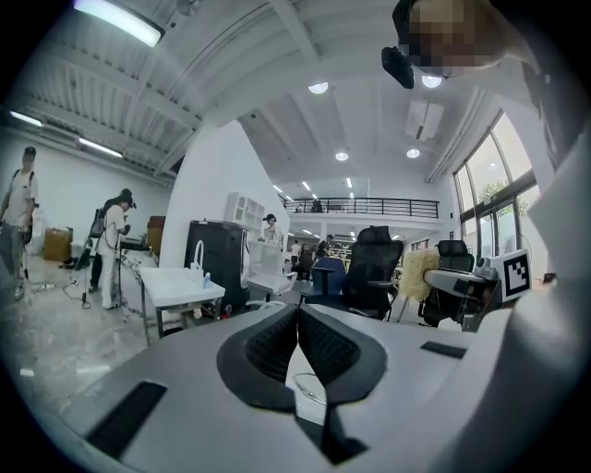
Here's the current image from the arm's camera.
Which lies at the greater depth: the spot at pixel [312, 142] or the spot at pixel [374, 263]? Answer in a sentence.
Of the pair the spot at pixel [312, 142] and the spot at pixel [374, 263], the one farther out is the spot at pixel [312, 142].
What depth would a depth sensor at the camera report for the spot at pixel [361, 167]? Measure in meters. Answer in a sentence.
The distance from the camera to the spot at pixel [361, 167] comes out to 6.46m.
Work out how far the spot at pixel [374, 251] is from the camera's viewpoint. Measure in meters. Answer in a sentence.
In this image, the depth of the spot at pixel [374, 251] is roughly 1.15m.
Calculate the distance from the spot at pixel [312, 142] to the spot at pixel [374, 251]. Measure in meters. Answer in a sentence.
From the spot at pixel [312, 142] to the spot at pixel [374, 251] it is 6.46m.
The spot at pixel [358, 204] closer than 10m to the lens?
yes
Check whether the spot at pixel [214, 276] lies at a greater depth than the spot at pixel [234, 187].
no
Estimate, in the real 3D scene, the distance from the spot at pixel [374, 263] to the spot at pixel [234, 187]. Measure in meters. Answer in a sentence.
Taking depth into account, the spot at pixel [374, 263] and the spot at pixel [234, 187] are 2.94m apart.
